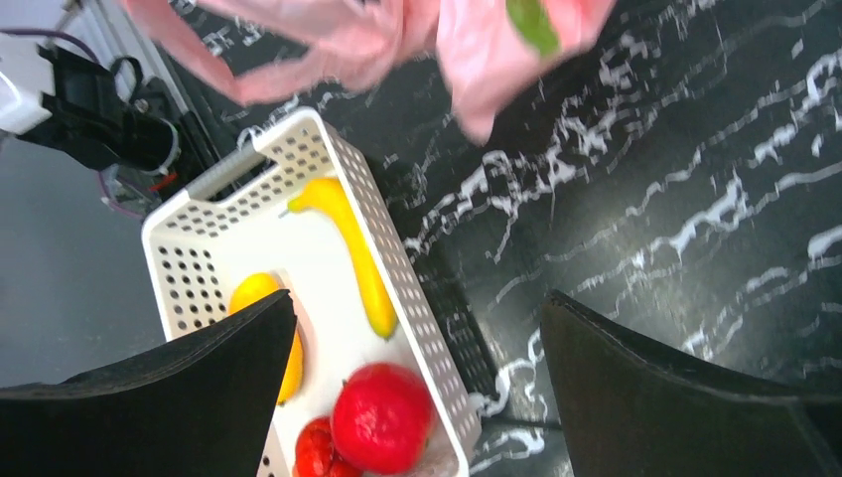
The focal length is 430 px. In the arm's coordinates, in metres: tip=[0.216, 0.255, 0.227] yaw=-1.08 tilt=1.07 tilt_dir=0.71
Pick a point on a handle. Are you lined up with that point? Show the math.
Handle: at (237, 163)
Spot straight below the gripper: (506, 303)
Offset right in the picture ≈ -0.203 m
Offset up in the picture ≈ 0.116 m
Picture right, in the arm's axes = (cos(yaw), sin(yaw)) = (cos(-1.08), sin(-1.08)) = (0.471, -0.882)
Picture up, in the arm's axes = (-sin(yaw), cos(yaw)) = (0.882, 0.471)
Move = offset right × picture right + offset up × picture up = -0.203 × (0.471, -0.882) + 0.116 × (0.882, 0.471) = (0.007, 0.234) m
Goal = tip + move = (0.216, 0.255) + (0.007, 0.234) = (0.223, 0.489) m
Distance to move = √(0.007² + 0.234²) = 0.234 m
Lined up (within 0.02 m)? 0.234 ≥ 0.02, so no
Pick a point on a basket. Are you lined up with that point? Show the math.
Basket: at (217, 238)
Spot straight below the gripper: (506, 303)
Offset right in the picture ≈ -0.290 m
Offset up in the picture ≈ 0.069 m
Picture right, in the arm's axes = (cos(yaw), sin(yaw)) = (cos(-1.08), sin(-1.08)) = (0.471, -0.882)
Picture up, in the arm's axes = (-sin(yaw), cos(yaw)) = (0.882, 0.471)
Move = offset right × picture right + offset up × picture up = -0.290 × (0.471, -0.882) + 0.069 × (0.882, 0.471) = (-0.076, 0.288) m
Goal = tip + move = (0.216, 0.255) + (-0.076, 0.288) = (0.140, 0.543) m
Distance to move = √((-0.076)² + 0.288²) = 0.298 m
Lined up (within 0.02 m)? 0.298 ≥ 0.02, so no
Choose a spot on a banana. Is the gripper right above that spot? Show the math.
Banana: at (323, 198)
Spot straight below the gripper: (506, 303)
Offset right in the picture ≈ -0.153 m
Offset up in the picture ≈ 0.094 m
Picture right, in the arm's axes = (cos(yaw), sin(yaw)) = (cos(-1.08), sin(-1.08)) = (0.471, -0.882)
Picture up, in the arm's axes = (-sin(yaw), cos(yaw)) = (0.882, 0.471)
Move = offset right × picture right + offset up × picture up = -0.153 × (0.471, -0.882) + 0.094 × (0.882, 0.471) = (0.011, 0.179) m
Goal = tip + move = (0.216, 0.255) + (0.011, 0.179) = (0.227, 0.434) m
Distance to move = √(0.011² + 0.179²) = 0.179 m
Lined up (within 0.02 m)? 0.179 ≥ 0.02, so no
